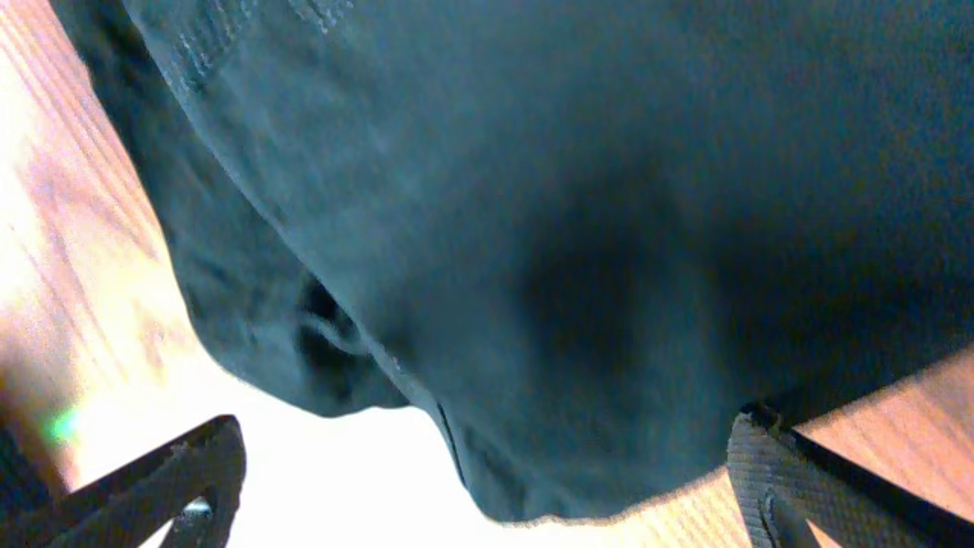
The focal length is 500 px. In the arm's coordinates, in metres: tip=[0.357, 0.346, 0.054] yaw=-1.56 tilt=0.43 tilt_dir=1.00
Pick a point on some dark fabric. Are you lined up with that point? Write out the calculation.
Dark fabric: pixel (603, 207)
Where the gripper would land: (514, 406)
Gap right in the picture ≈ 0.017 m
Gap up in the picture ≈ 0.046 m
Picture right, in the arm's axes = (cos(yaw), sin(yaw)) = (cos(-1.56), sin(-1.56)) = (0.011, -1.000)
Picture up, in the arm's axes = (-sin(yaw), cos(yaw)) = (1.000, 0.011)
Move = gap right × picture right + gap up × picture up = 0.017 × (0.011, -1.000) + 0.046 × (1.000, 0.011) = (0.046, -0.016) m
New position = tip + move = (0.357, 0.346) + (0.046, -0.016) = (0.403, 0.330) m
Length of the move = √(0.046² + (-0.016)²) = 0.049 m
Lined up (within 0.02 m)? 0.049 ≥ 0.02, so no
